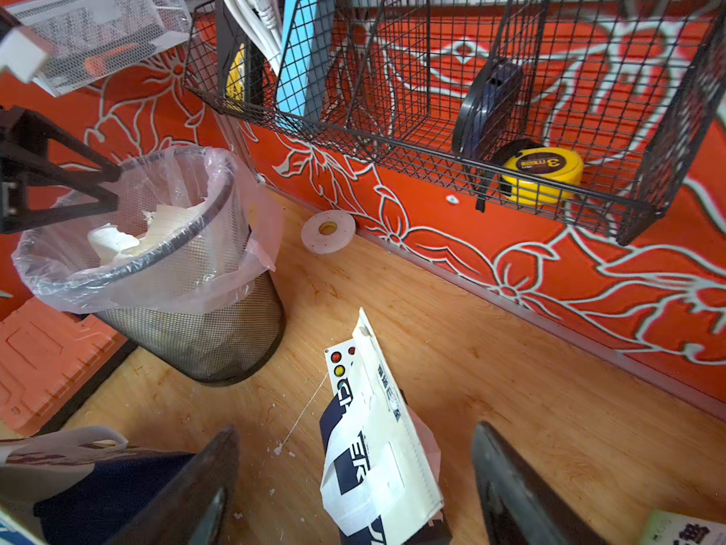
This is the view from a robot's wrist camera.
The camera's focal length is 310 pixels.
The z-distance from the camera to the spot at pixel x=625, y=37 is 25.2 cm.
The camera is separated from the spot at pixel x=672, y=347 by 39.2 cm.
Looking at the spot at pixel x=5, y=166 and the spot at pixel x=620, y=519, the one further back is the spot at pixel x=620, y=519.
